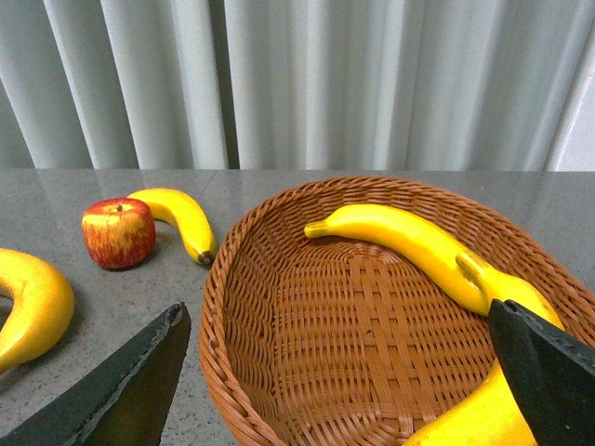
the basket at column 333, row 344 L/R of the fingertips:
right
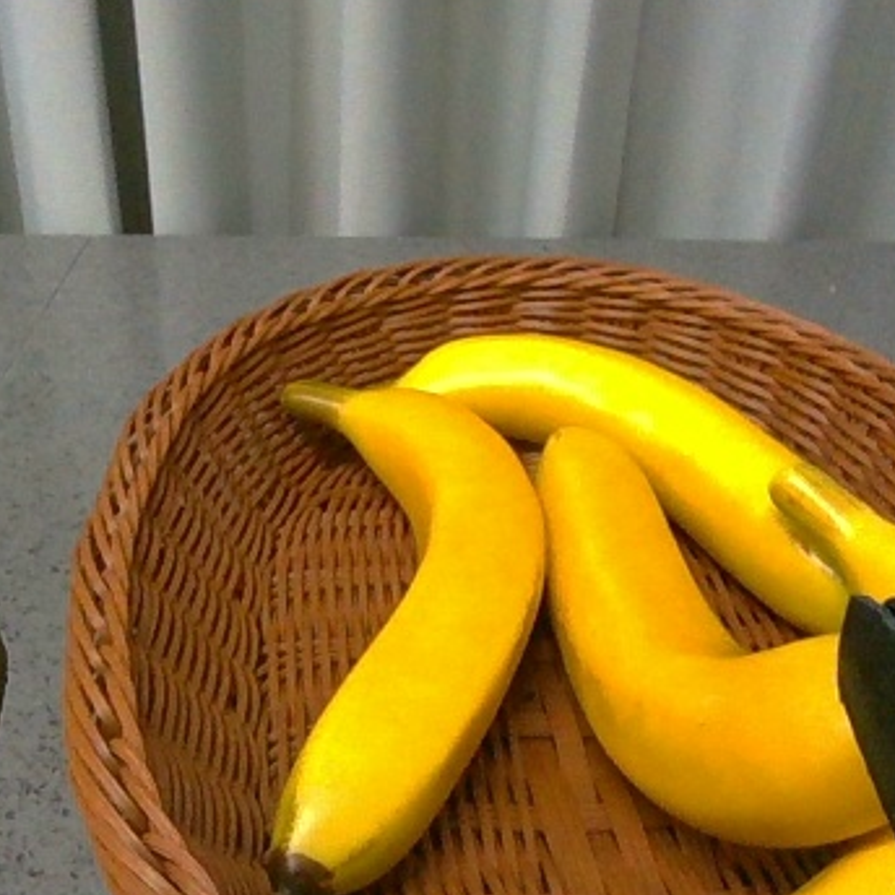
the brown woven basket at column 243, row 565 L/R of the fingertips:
left
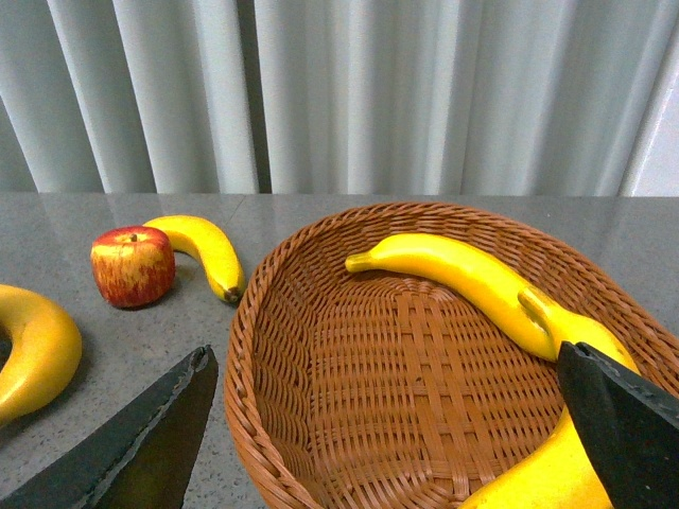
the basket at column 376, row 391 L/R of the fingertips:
right
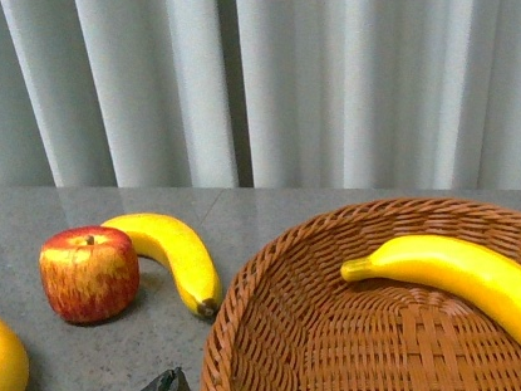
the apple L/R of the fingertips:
left
